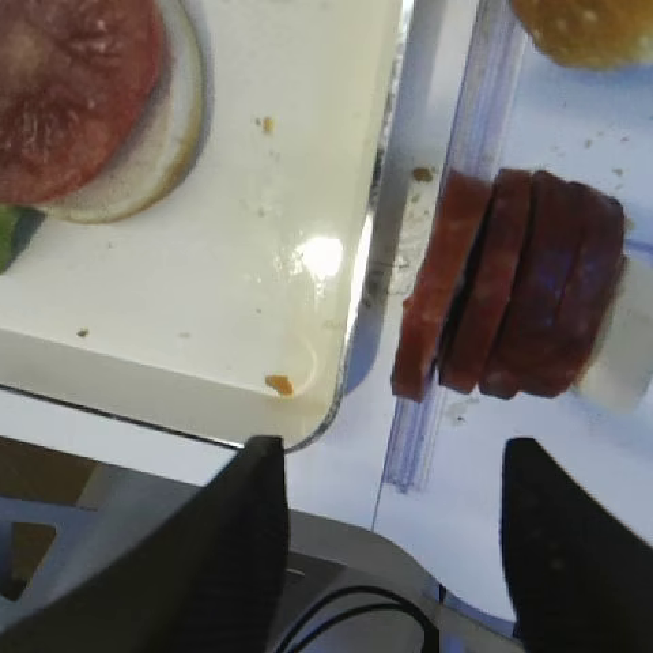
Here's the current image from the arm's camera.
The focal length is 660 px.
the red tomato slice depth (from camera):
8 in
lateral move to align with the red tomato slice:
4 in to the left
